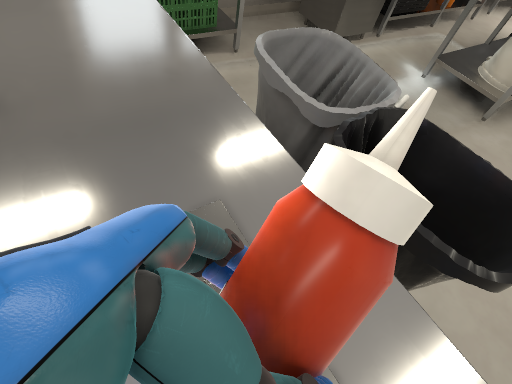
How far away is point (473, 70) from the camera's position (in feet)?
8.56

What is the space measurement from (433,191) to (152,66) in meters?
0.76

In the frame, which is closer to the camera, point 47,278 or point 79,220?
point 47,278

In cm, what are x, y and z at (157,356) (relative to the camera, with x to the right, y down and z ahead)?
(-2.4, 4.1, 7.4)

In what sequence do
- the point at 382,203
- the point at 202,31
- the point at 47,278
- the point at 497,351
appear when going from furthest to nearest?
the point at 202,31, the point at 497,351, the point at 382,203, the point at 47,278

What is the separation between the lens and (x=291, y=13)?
3.20 meters

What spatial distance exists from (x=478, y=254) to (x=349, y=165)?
78.5cm

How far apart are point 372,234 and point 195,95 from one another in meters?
0.63

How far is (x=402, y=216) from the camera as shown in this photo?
0.369 feet

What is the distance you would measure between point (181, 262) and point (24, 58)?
789 mm

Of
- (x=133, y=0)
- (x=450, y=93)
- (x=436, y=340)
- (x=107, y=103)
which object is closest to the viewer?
(x=436, y=340)

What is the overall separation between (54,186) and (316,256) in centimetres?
50.2

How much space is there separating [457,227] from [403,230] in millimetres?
798

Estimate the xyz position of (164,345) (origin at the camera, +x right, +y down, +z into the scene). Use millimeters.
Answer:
(-23, 38, 75)

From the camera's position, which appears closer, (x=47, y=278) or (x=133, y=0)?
(x=47, y=278)

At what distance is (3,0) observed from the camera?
782 mm

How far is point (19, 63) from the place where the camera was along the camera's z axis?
0.64 m

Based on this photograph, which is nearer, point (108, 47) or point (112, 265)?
point (112, 265)

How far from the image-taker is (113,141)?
21.83 inches

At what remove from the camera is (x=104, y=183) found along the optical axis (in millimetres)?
497

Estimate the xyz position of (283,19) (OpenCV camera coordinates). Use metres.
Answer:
(0.281, -1.763, 3.081)

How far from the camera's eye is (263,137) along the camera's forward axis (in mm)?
626

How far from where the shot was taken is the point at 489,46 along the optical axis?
3001 millimetres
